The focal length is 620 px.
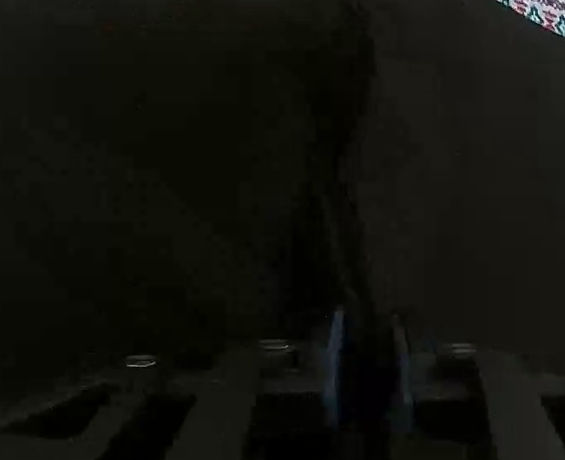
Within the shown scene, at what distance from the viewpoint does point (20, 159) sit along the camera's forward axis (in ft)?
0.458

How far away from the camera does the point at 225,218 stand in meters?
0.153

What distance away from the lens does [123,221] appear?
5.66 inches

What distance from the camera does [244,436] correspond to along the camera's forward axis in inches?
2.99

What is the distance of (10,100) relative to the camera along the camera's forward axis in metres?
0.143

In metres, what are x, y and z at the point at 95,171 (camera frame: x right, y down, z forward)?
(-0.046, -0.014, 0.145)

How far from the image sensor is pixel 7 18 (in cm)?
15.2

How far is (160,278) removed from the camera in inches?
5.61

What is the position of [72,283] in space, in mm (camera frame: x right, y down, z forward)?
(-49, 13, 134)

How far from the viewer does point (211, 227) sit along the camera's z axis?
0.151 metres

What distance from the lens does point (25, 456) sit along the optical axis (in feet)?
0.227

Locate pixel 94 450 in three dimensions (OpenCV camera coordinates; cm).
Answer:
(-2.5, 2.8, 7.2)
